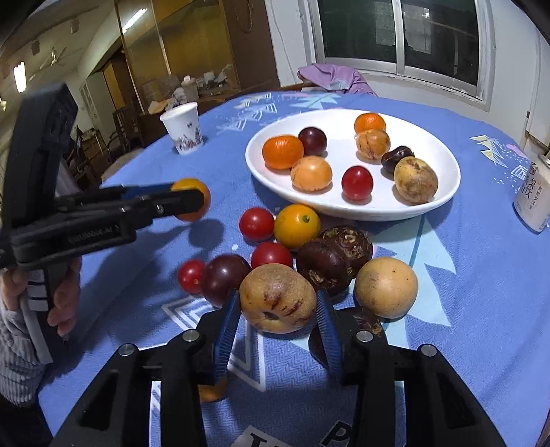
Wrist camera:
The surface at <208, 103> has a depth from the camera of 108 cm.
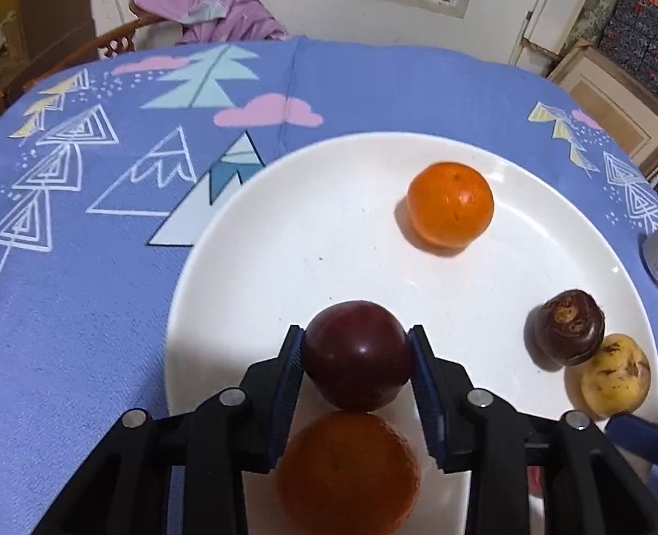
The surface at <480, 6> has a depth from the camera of 88 cm.
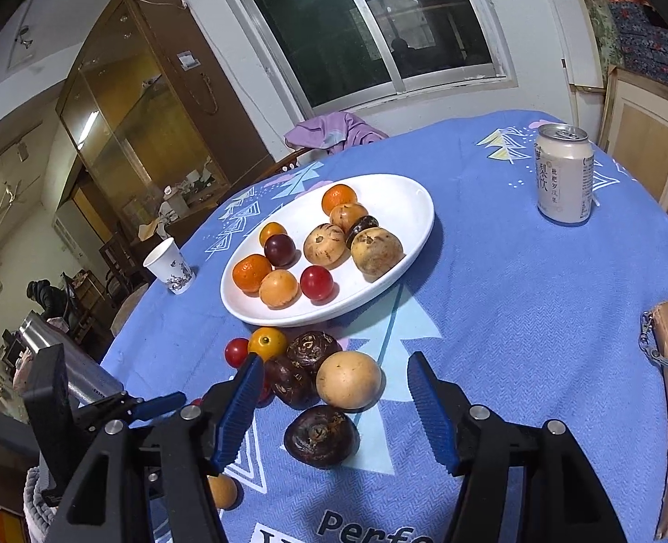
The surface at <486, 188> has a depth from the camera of 30 cm.
